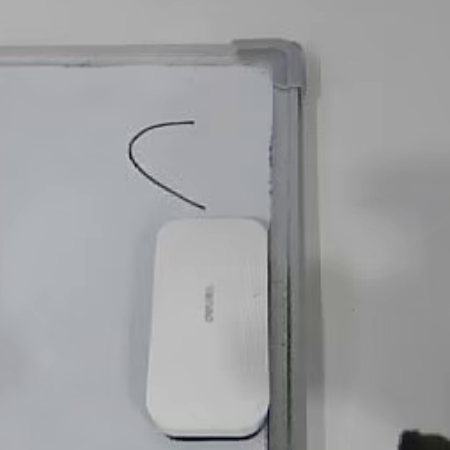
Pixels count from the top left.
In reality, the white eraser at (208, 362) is 6.1 centimeters wide.
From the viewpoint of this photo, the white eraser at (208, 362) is 43.9 centimeters away.
